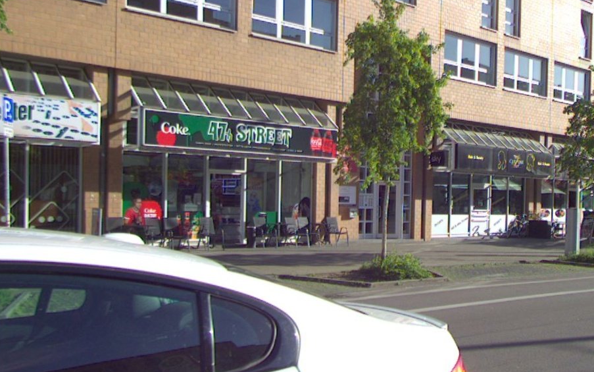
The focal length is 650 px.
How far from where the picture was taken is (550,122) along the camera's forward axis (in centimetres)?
2938

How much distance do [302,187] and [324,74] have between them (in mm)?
3879

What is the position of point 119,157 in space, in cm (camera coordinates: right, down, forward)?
(-540, -83, 2043)

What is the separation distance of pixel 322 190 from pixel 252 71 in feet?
15.6

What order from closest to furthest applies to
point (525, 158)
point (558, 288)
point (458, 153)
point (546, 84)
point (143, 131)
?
1. point (558, 288)
2. point (143, 131)
3. point (458, 153)
4. point (525, 158)
5. point (546, 84)

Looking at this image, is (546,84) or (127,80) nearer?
(127,80)

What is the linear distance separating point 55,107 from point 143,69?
2723 millimetres

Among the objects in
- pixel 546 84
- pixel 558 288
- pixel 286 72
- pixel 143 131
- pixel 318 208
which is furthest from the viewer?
pixel 546 84

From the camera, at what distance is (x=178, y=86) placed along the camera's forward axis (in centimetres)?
2235

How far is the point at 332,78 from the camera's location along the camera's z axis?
21.7m

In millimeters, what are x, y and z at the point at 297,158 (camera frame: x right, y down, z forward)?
(52, -818, 20347)

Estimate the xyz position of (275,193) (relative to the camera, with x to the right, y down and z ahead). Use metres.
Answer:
(-0.66, 0.23, 21.53)

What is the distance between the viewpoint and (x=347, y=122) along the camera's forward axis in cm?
1491

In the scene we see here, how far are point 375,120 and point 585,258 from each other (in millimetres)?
9794

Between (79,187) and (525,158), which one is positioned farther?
(525,158)

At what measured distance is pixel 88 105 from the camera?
16460mm

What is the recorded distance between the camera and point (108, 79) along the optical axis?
17.6 meters

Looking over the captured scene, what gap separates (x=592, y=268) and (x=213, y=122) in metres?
11.4

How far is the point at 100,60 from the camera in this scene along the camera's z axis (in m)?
17.2

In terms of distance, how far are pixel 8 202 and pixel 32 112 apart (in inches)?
97.4

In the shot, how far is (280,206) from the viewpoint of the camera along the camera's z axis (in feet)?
80.4

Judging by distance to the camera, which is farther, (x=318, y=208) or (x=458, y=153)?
(x=458, y=153)

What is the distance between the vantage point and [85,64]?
17.5 meters
